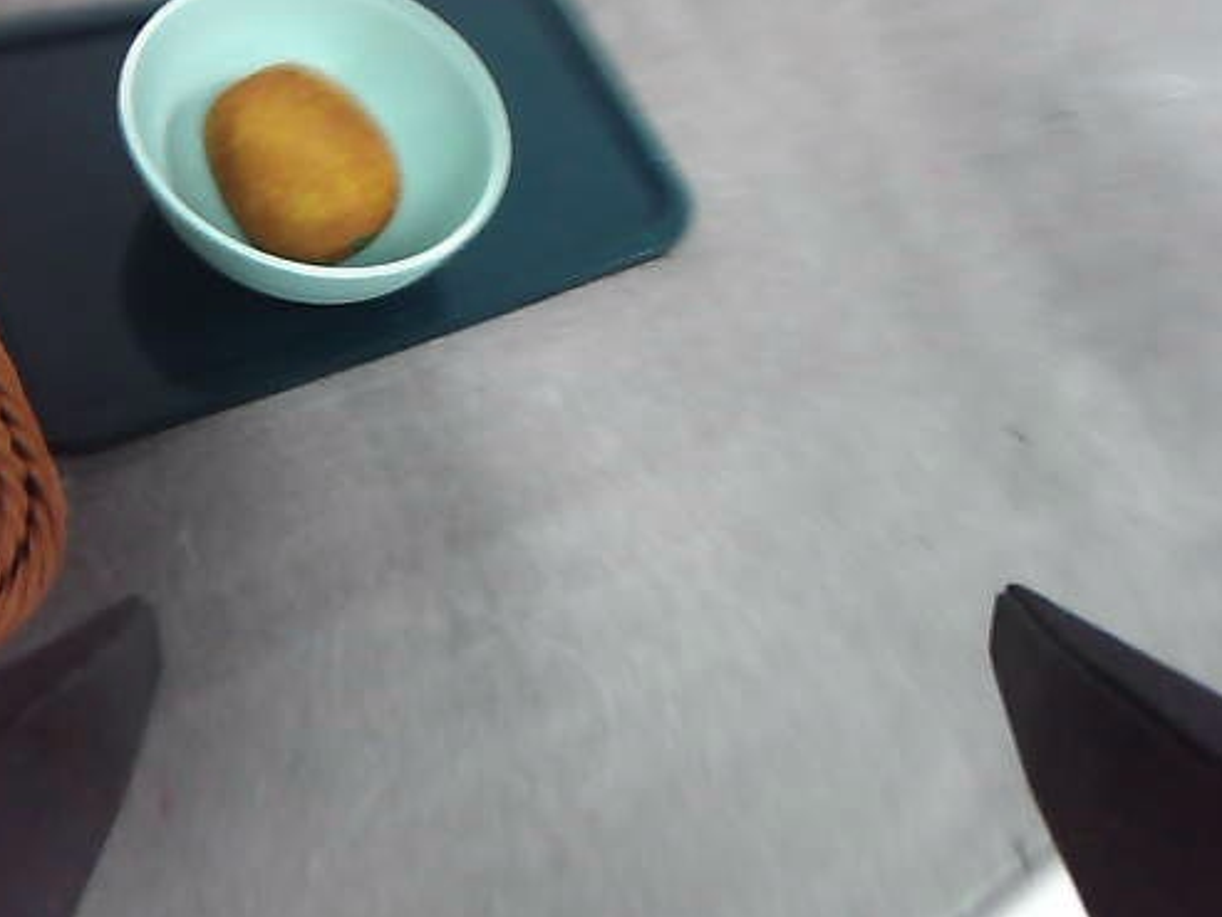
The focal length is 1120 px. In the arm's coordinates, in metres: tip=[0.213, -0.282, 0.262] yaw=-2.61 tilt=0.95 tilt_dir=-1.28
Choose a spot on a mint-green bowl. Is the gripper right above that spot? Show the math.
Mint-green bowl: pixel (340, 23)
Where the gripper would land: (320, 886)
Error right in the image ≈ -0.032 m
Error up in the image ≈ 0.274 m
Image right, in the arm's axes = (cos(yaw), sin(yaw)) = (cos(-2.61), sin(-2.61)) = (-0.862, -0.507)
Image up, in the arm's axes = (-sin(yaw), cos(yaw)) = (0.507, -0.862)
Move = error right × image right + error up × image up = -0.032 × (-0.862, -0.507) + 0.274 × (0.507, -0.862) = (0.167, -0.220) m
New position = tip + move = (0.213, -0.282) + (0.167, -0.220) = (0.380, -0.502) m
Length of the move = √(0.167² + (-0.220)²) = 0.276 m
Lined up (within 0.02 m)? 0.276 ≥ 0.02, so no
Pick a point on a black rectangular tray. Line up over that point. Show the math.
Black rectangular tray: pixel (130, 340)
Where the gripper would land: (320, 886)
Error right in the image ≈ -0.083 m
Error up in the image ≈ 0.158 m
Image right, in the arm's axes = (cos(yaw), sin(yaw)) = (cos(-2.61), sin(-2.61)) = (-0.862, -0.507)
Image up, in the arm's axes = (-sin(yaw), cos(yaw)) = (0.507, -0.862)
Move = error right × image right + error up × image up = -0.083 × (-0.862, -0.507) + 0.158 × (0.507, -0.862) = (0.152, -0.094) m
New position = tip + move = (0.213, -0.282) + (0.152, -0.094) = (0.365, -0.376) m
Length of the move = √(0.152² + (-0.094)²) = 0.179 m
Lined up before the move (within 0.02 m)? 0.179 ≥ 0.02, so no
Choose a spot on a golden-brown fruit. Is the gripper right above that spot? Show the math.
Golden-brown fruit: pixel (301, 159)
Where the gripper would land: (320, 886)
Error right in the image ≈ -0.039 m
Error up in the image ≈ 0.206 m
Image right, in the arm's axes = (cos(yaw), sin(yaw)) = (cos(-2.61), sin(-2.61)) = (-0.862, -0.507)
Image up, in the arm's axes = (-sin(yaw), cos(yaw)) = (0.507, -0.862)
Move = error right × image right + error up × image up = -0.039 × (-0.862, -0.507) + 0.206 × (0.507, -0.862) = (0.138, -0.158) m
New position = tip + move = (0.213, -0.282) + (0.138, -0.158) = (0.351, -0.440) m
Length of the move = √(0.138² + (-0.158)²) = 0.210 m
Lined up (within 0.02 m)? 0.210 ≥ 0.02, so no
